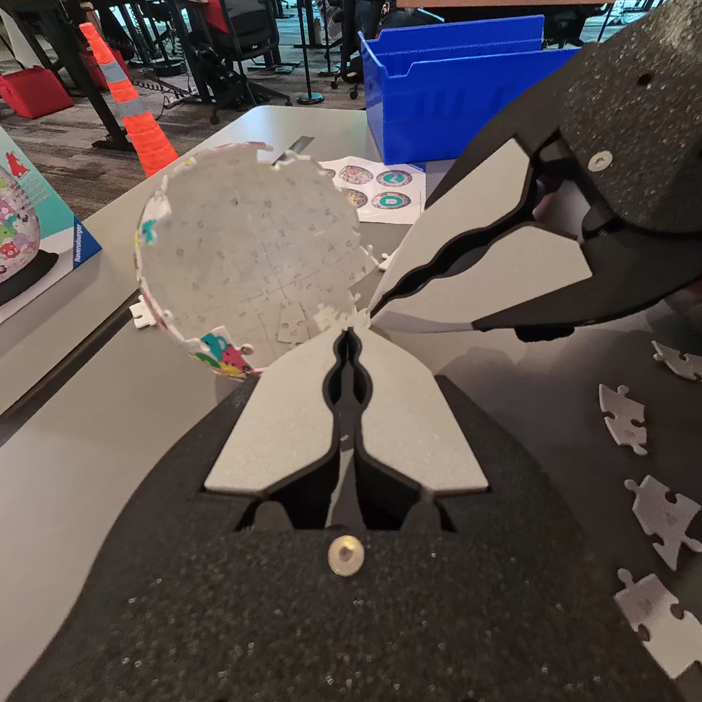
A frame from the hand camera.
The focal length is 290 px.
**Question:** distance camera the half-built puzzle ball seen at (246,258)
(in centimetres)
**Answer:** 15.6 centimetres

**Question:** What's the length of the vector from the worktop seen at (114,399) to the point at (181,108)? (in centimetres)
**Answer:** 367.3 centimetres

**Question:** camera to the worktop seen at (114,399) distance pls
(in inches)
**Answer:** 8.3 inches

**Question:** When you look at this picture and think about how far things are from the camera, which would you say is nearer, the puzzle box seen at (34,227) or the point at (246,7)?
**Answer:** the puzzle box seen at (34,227)

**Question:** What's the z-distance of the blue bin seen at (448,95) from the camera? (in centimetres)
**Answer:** 33.9 centimetres

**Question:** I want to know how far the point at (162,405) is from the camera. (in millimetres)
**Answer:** 205 millimetres

